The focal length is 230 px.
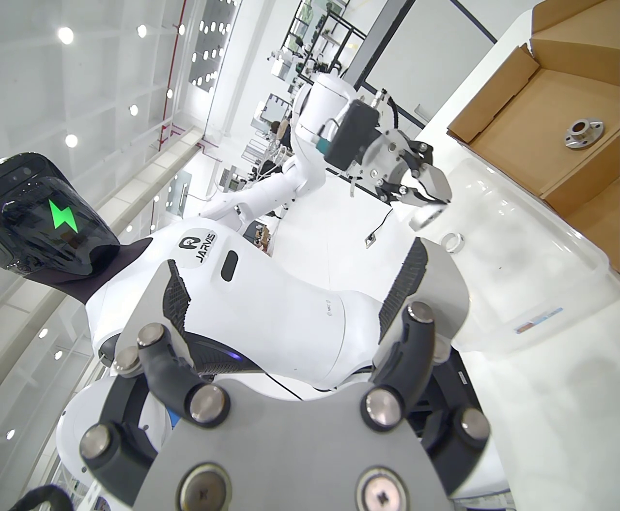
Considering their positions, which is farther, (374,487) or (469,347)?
(469,347)

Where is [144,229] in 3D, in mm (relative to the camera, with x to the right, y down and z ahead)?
(-3346, -405, 5033)

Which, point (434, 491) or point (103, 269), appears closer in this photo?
point (434, 491)

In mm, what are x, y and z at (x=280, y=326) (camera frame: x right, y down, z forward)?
(-33, 143, 422)

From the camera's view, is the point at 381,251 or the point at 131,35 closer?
the point at 381,251

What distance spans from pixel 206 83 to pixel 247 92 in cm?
82.0

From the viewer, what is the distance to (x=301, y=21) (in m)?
3.742

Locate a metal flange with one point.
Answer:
(580, 134)

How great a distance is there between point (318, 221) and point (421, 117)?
254.5cm

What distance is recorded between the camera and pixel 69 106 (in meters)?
2.880

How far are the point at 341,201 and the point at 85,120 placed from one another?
3.786 meters

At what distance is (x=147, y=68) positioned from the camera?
3748mm

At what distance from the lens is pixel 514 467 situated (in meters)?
0.260

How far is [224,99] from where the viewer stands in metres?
4.322

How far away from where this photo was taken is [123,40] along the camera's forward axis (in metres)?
3.155

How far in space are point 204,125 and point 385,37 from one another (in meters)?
4.874

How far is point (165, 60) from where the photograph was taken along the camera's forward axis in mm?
4038

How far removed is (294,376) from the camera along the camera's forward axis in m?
0.457
